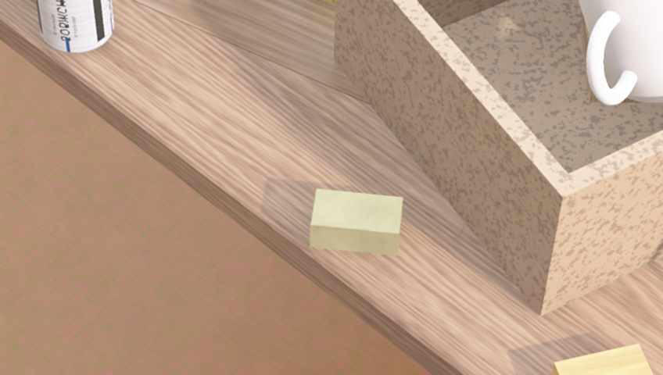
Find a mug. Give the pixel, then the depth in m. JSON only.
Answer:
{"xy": [625, 49], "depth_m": 1.100}

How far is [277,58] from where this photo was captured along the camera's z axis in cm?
127.5

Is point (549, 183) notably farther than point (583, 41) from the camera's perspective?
No

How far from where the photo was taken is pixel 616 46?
3.616ft

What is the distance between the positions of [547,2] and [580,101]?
3.95 inches

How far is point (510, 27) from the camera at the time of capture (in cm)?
129.5

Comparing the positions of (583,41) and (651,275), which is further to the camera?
(583,41)

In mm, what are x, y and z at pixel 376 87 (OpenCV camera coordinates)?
(31, -69, 1225)

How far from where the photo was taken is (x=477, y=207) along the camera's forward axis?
3.787 ft

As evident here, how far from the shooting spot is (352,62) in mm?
1246

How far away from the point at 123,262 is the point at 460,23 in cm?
71.8

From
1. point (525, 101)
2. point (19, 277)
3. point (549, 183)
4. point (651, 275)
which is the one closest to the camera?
point (549, 183)

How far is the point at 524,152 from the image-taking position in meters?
1.063

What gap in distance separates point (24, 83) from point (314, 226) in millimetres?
998

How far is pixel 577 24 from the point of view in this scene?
129.8cm

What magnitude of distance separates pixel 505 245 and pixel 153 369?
0.758 metres

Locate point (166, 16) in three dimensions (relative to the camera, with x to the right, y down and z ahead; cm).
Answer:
(-12.1, -12.6, 130.2)

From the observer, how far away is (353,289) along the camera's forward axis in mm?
1148
